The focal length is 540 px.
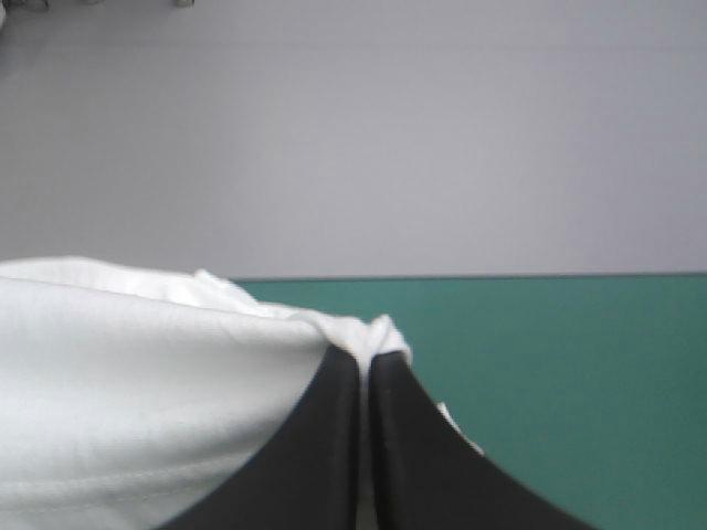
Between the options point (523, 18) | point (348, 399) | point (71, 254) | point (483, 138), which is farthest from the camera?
point (523, 18)

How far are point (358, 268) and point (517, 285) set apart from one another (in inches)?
4.88

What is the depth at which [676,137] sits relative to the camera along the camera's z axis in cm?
56.9

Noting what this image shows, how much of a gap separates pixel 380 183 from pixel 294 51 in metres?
0.229

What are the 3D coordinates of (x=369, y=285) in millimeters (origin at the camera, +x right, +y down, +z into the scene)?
(13, 35, 415)

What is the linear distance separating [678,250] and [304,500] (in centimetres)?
49.4

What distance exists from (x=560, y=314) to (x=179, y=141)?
1.205 ft

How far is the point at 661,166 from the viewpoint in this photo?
53.9cm

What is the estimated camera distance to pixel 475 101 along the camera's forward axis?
1.933ft

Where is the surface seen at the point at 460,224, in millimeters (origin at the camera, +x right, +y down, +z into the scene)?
(93, -13, 472)

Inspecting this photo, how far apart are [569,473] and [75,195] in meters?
0.427

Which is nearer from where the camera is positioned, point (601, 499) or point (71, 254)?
point (601, 499)

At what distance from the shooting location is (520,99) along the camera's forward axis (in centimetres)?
59.6

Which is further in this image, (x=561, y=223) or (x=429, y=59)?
(x=429, y=59)

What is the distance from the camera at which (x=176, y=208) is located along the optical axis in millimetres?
464

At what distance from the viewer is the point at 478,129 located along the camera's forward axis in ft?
1.830

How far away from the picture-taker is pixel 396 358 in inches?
4.29

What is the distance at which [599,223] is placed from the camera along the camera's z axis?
1.585 ft

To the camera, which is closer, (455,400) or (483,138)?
(455,400)

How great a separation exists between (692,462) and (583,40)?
52.1 centimetres

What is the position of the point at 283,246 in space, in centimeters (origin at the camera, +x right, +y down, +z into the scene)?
(-5.6, 0.6, 44.4)

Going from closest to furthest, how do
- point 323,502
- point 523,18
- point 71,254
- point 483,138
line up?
point 323,502 → point 71,254 → point 483,138 → point 523,18

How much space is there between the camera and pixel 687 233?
18.96 inches
